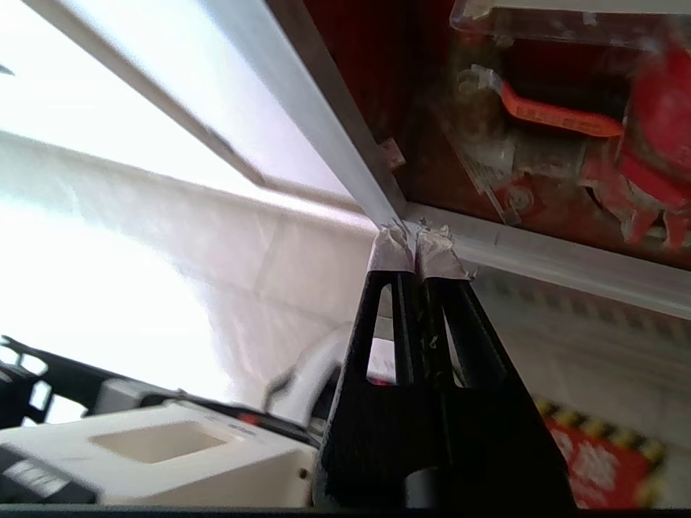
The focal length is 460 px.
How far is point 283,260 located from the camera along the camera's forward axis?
158.5cm

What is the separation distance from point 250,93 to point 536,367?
36.94 inches

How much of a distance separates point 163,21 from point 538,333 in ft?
3.424

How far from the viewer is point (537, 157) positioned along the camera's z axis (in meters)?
0.389

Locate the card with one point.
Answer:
[557,22]

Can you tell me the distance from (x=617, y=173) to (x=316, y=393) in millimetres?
874

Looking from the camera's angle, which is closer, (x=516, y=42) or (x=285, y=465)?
(x=516, y=42)

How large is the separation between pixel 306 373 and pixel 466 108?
2.861 feet

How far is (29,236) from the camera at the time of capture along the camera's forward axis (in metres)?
2.054

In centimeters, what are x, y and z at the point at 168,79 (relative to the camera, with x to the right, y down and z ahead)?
(-31.4, -31.9, 84.2)

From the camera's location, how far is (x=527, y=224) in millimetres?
418

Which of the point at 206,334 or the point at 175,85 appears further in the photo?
the point at 206,334

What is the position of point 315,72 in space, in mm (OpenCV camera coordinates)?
(-15, -93, 234)

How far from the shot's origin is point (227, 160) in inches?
48.22

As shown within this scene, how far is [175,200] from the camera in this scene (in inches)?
70.49

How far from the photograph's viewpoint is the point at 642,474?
1.008m

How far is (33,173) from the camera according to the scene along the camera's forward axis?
209.9 cm

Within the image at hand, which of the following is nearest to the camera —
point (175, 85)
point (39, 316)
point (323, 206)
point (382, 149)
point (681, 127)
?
point (681, 127)
